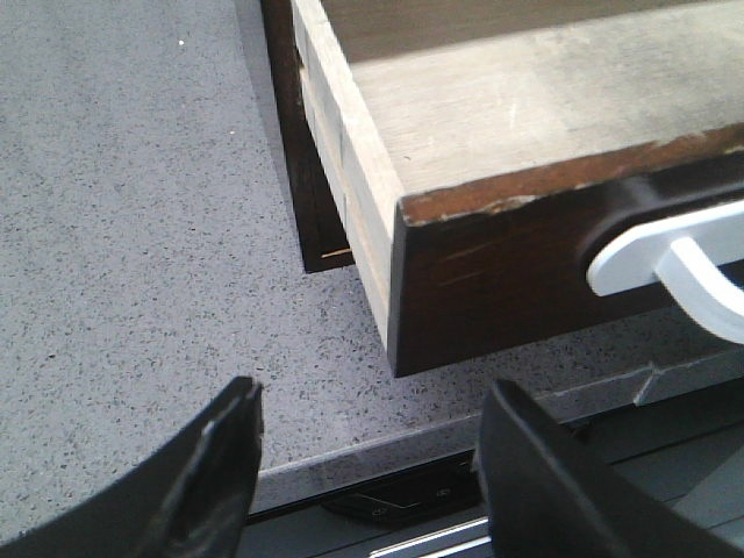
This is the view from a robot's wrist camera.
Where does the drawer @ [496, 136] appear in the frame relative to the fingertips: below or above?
above
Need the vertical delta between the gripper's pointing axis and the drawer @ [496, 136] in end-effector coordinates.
up: 0.030 m
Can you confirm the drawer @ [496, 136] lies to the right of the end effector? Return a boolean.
true
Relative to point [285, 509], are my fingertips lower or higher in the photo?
higher
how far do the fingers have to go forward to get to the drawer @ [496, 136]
0.170 m
